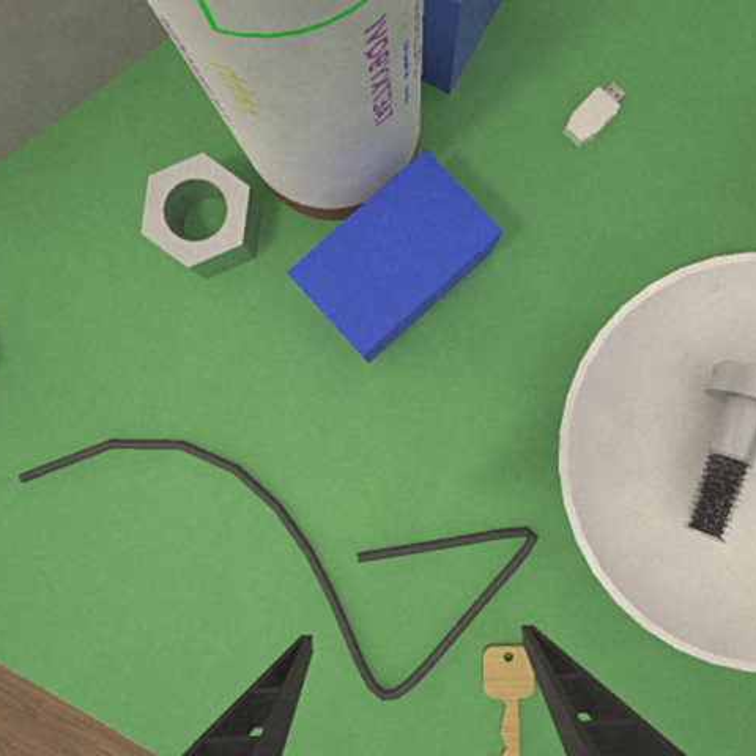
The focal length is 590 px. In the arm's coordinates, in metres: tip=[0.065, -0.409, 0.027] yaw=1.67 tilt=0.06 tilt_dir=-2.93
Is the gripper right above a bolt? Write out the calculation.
Bolt: at (739, 435)
Where the gripper would land: (415, 546)
Error right in the picture ≈ 0.118 m
Error up in the picture ≈ 0.039 m
Picture right, in the arm's axes = (cos(yaw), sin(yaw)) = (cos(1.67), sin(1.67)) = (-0.099, 0.995)
Picture up, in the arm's axes = (-sin(yaw), cos(yaw)) = (-0.995, -0.099)
Move = error right × picture right + error up × picture up = 0.118 × (-0.099, 0.995) + 0.039 × (-0.995, -0.099) = (-0.050, 0.114) m
Goal = tip + move = (0.065, -0.409) + (-0.050, 0.114) = (0.015, -0.295) m
Distance to move = √((-0.050)² + 0.114²) = 0.124 m
Lined up (within 0.02 m)? 0.124 ≥ 0.02, so no
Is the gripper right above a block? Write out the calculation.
Block: at (396, 255)
Where the gripper would land: (415, 546)
Error right in the picture ≈ -0.002 m
Error up in the picture ≈ 0.109 m
Picture right, in the arm's axes = (cos(yaw), sin(yaw)) = (cos(1.67), sin(1.67)) = (-0.099, 0.995)
Picture up, in the arm's axes = (-sin(yaw), cos(yaw)) = (-0.995, -0.099)
Move = error right × picture right + error up × picture up = -0.002 × (-0.099, 0.995) + 0.109 × (-0.995, -0.099) = (-0.108, -0.013) m
Goal = tip + move = (0.065, -0.409) + (-0.108, -0.013) = (-0.043, -0.422) m
Distance to move = √((-0.108)² + (-0.013)²) = 0.109 m
Lined up (within 0.02 m)? 0.109 ≥ 0.02, so no
